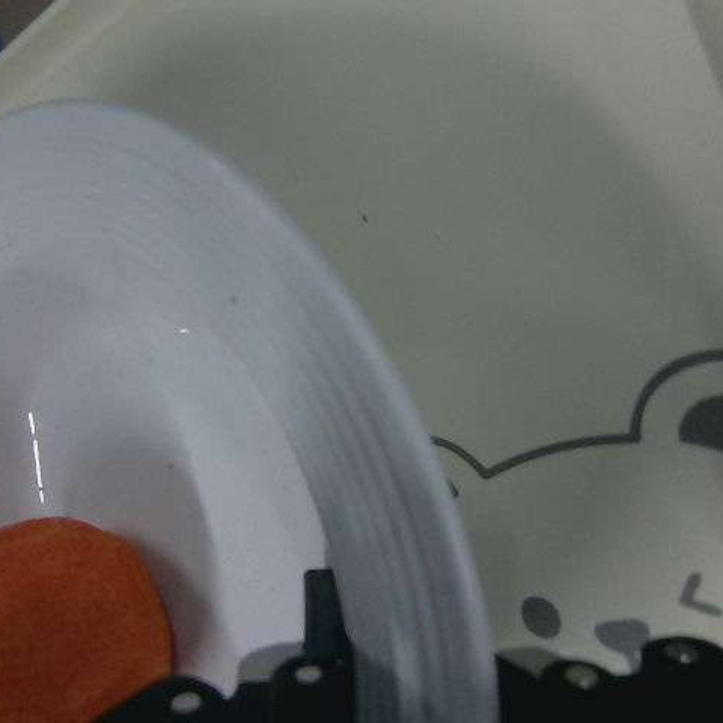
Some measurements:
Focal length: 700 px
[request] From the hand camera, give the orange at <32, 621>'s vertical offset from the gripper centerline. Answer in a sentence.
[reply] You need 0.004 m down.
[request] From the hand camera, give the plate at <125, 353>'s vertical offset from the gripper centerline. Answer in a sentence.
[reply] You need 0.057 m up.
[request] distance left right from fingers to the plate at <125, 353>? Tell me briefly.
[reply] About 0.056 m to the left, I think.
[request] How big is the sideways gap from the hand to the orange at <32, 621>, and which way? Answer in a sentence.
[reply] That's 0.074 m to the left.
[request] Is the plate at <125, 353> beyond where the jaws end up after a 0.01 m advance along their pointing direction?
[reply] yes
[request] please estimate depth for the orange at <32, 621>
Tell me briefly.
[reply] Maybe 0.164 m.
